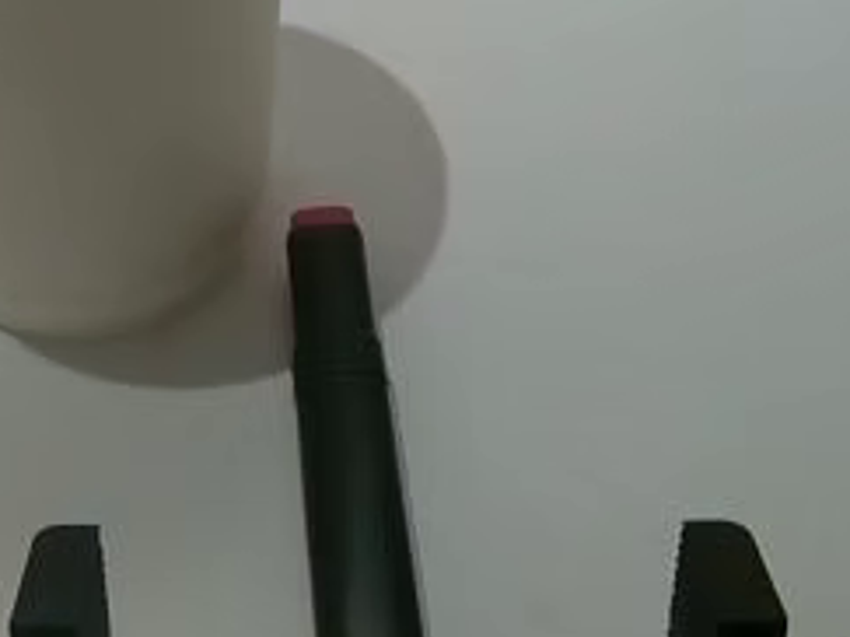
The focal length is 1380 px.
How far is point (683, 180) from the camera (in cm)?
26.2
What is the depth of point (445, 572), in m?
0.212
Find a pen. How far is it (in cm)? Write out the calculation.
Location: (365, 488)
Endpoints: (307, 536), (408, 525)
Span in the image = √((408 - 307)² + (536 - 525)²) = 102 px
True span ≈ 1.5 cm
Depth = focal length · true span / span in the image = 1380 · 1.5 / 102 = 20.3 cm
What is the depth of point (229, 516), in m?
0.219
